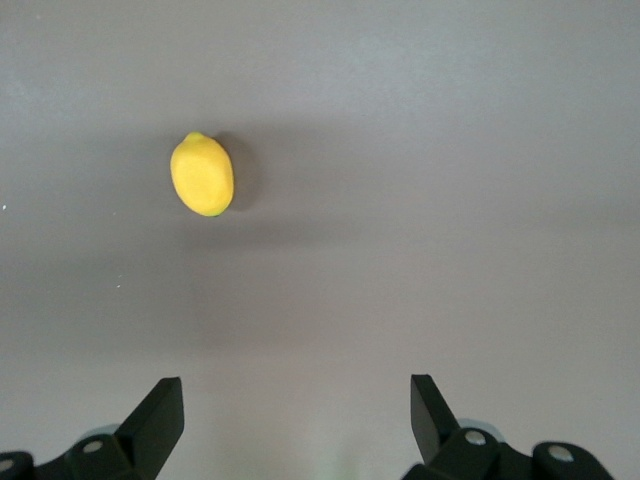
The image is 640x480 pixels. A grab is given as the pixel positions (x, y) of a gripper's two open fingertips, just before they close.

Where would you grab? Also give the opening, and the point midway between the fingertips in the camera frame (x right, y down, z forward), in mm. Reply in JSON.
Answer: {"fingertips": [[170, 175], [242, 173]], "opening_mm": 80, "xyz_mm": [-129, -74, 428]}

